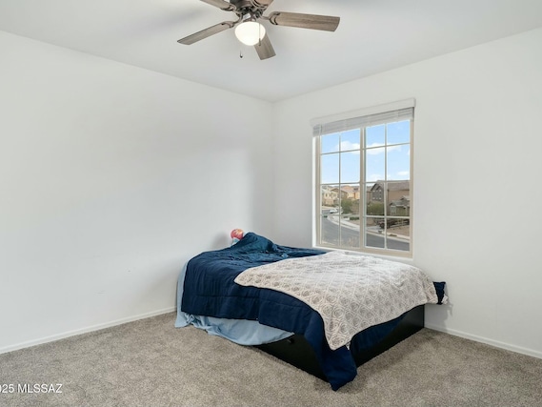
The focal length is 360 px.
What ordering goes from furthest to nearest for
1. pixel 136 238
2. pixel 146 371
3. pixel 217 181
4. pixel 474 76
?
pixel 217 181
pixel 136 238
pixel 474 76
pixel 146 371

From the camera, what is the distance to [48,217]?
2911 millimetres

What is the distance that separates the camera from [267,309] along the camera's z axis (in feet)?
8.21

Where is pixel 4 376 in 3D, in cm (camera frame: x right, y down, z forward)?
(-172, 111, 236)

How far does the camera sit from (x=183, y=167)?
12.3 ft

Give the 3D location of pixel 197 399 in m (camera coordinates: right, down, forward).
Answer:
(-0.42, 1.12, 2.04)

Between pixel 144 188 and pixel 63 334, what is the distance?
4.57 feet

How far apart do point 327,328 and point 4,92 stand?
2875 mm

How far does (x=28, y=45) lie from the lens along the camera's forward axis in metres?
2.83

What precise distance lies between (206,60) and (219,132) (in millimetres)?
985

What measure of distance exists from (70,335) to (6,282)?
0.65 metres

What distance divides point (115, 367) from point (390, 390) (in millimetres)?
1794

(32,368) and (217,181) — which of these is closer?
(32,368)

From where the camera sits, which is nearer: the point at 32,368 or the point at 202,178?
the point at 32,368

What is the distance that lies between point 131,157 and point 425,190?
2.73 meters

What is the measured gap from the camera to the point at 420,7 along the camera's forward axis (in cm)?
225

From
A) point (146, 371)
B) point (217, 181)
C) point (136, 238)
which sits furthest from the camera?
point (217, 181)

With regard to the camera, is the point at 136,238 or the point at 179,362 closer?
the point at 179,362

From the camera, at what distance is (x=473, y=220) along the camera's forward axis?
2.85 meters

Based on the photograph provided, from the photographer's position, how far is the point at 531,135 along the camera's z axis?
2554 millimetres

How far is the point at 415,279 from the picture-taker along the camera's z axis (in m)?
2.89

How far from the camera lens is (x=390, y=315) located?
8.25 ft

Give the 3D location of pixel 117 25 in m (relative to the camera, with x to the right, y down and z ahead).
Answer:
(-1.09, -1.27, 2.58)
